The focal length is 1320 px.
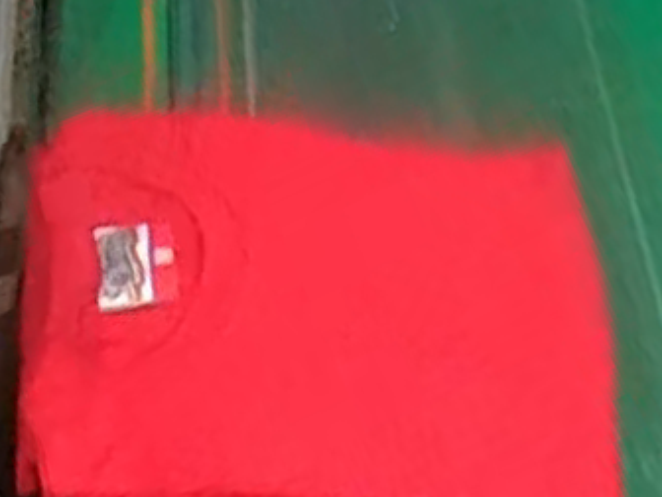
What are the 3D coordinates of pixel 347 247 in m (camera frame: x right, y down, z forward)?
(0.007, -0.001, 0.649)

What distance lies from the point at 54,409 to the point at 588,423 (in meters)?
0.250

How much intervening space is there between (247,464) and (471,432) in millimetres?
110

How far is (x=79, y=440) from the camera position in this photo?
58.5 centimetres

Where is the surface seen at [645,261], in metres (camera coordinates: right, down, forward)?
(0.169, 0.007, 0.770)

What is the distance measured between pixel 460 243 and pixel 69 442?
0.214 m

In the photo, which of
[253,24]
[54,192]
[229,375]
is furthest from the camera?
[253,24]

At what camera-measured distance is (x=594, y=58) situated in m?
0.857

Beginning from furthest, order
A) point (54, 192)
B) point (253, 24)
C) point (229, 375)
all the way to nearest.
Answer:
point (253, 24)
point (54, 192)
point (229, 375)

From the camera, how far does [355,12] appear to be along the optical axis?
86.4cm

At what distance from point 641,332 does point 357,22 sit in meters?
0.267

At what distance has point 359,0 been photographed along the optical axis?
87.2 centimetres

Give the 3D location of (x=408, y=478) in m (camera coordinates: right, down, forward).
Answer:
(0.033, 0.102, 0.605)

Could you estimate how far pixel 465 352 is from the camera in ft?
2.107

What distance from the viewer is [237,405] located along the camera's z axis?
59.2 cm

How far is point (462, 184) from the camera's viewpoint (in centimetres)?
68.5

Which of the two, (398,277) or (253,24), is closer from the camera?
(398,277)

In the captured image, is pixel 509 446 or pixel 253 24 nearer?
pixel 509 446

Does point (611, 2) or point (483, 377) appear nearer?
point (483, 377)

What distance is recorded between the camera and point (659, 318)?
74.6cm

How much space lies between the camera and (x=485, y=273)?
26.07 inches

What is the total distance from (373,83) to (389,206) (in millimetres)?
184

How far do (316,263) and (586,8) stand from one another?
330mm
